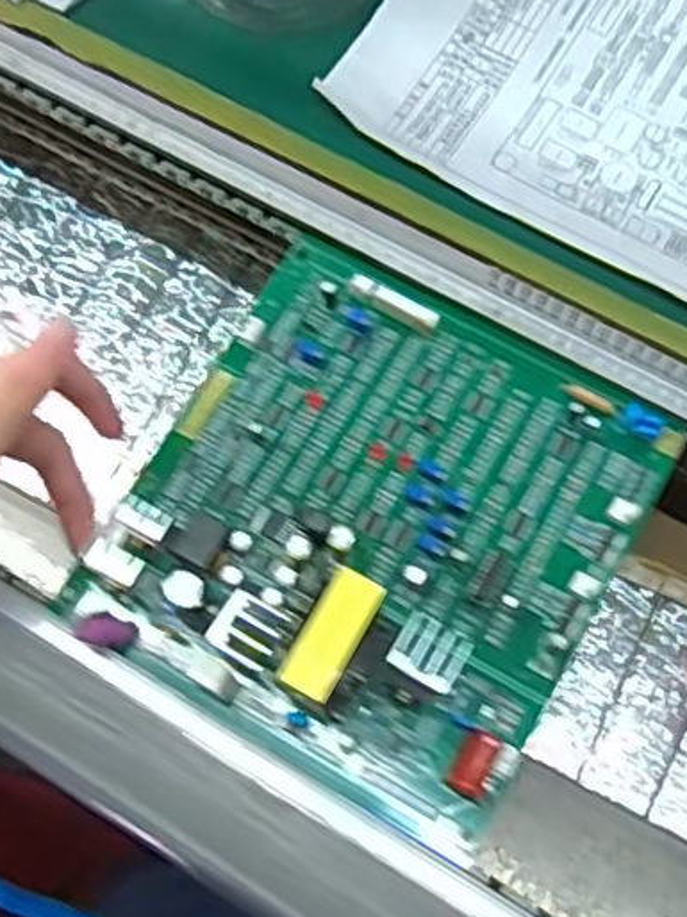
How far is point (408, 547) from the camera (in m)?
0.344
